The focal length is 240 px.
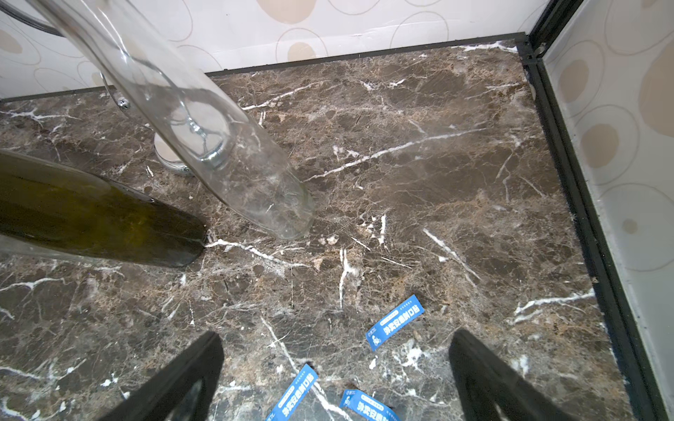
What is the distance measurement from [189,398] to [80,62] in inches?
28.17

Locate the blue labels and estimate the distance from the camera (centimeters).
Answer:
(395,322), 28.4 centimeters

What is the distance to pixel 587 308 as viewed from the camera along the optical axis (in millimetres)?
262

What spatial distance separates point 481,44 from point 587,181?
25.8 centimetres

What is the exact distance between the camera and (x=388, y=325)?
285mm

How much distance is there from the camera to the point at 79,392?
1.021 ft

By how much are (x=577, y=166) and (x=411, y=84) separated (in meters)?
0.27

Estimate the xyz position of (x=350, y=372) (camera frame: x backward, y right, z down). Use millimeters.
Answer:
(-276, 17, 178)

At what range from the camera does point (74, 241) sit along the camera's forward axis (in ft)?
0.69

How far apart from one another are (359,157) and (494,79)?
0.24 m

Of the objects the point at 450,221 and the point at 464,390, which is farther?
the point at 450,221

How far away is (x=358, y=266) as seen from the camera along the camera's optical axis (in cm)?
31.2

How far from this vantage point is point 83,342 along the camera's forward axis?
0.33m

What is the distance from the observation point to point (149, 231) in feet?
0.86

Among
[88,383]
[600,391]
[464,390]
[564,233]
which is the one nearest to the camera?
[464,390]

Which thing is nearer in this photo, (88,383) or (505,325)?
(505,325)

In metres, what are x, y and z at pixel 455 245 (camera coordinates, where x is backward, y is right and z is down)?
(-0.302, 0.154, 0.043)

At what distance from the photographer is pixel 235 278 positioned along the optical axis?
33.0cm
